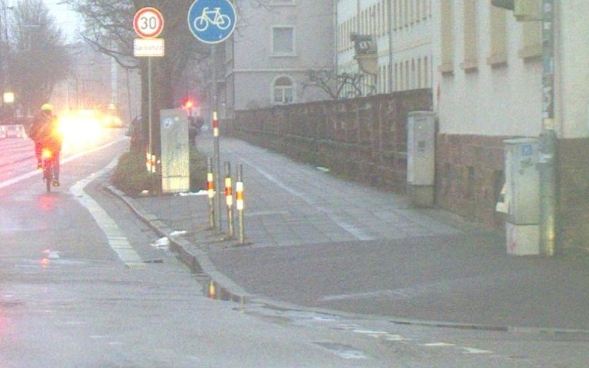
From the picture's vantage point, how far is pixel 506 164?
30033mm

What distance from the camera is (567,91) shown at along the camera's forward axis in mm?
24004

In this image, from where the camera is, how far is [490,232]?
29215 millimetres

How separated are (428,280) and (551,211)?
5.46 feet

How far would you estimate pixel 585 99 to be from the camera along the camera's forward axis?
24.0 meters

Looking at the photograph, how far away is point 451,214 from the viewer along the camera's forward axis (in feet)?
110

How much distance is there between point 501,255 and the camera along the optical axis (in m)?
25.9

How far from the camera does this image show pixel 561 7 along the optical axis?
87.1ft

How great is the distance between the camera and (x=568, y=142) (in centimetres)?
2398

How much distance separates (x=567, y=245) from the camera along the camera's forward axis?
24.0m

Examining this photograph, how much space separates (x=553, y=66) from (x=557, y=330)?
6.77 metres

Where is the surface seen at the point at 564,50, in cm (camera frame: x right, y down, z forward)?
(258, -127, 2521)

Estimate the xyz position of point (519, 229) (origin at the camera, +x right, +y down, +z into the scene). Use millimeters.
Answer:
(2448, 495, 28639)

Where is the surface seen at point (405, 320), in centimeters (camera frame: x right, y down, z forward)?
(88, 107, 2070)
